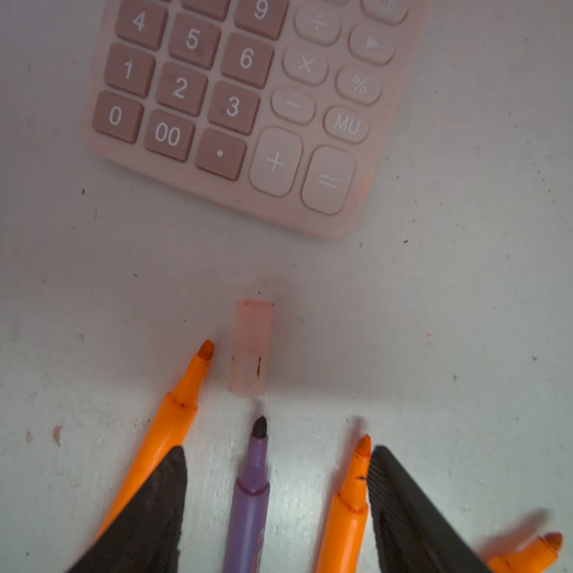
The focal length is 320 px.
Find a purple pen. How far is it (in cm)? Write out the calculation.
Location: (250, 494)
Endpoints: (233, 495), (268, 500)
Apparent size = √((268 − 233)² + (500 − 495)²) = 35 px
Real size ≈ 1.4 cm
Depth = focal length × real size ÷ apparent size = 320 × 1.4 ÷ 35 = 12.8 cm
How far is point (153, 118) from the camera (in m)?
0.126
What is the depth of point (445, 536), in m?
0.064
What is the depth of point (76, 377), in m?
0.141
